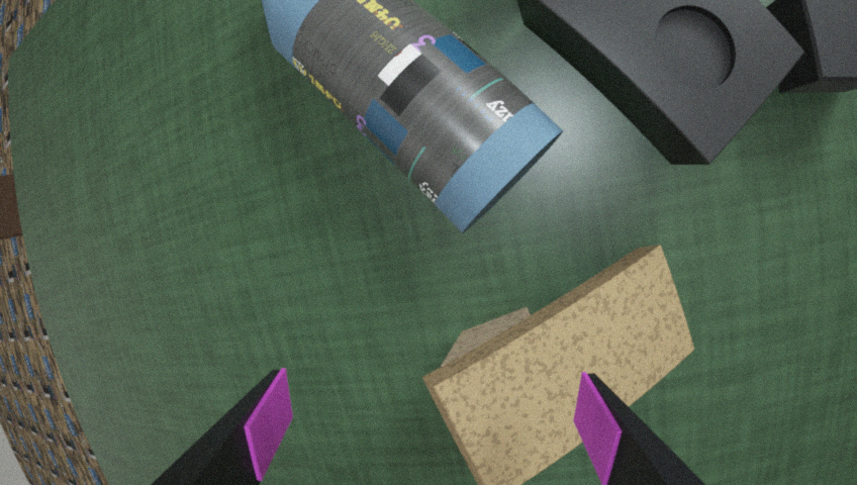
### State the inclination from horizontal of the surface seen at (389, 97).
Approx. 12°.

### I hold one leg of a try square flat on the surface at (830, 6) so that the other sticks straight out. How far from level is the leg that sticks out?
Approx. 90°.

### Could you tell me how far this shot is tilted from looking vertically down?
Approx. 19°.

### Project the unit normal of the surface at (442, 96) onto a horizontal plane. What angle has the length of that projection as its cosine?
Approx. 76°.

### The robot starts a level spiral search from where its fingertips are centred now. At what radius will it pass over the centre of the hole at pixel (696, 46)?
Approx. 0.130 meters.

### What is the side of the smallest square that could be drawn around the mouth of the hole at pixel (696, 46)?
Approx. 0.030 meters.

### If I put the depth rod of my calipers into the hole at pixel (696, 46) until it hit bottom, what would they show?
Approx. 0.005 meters.

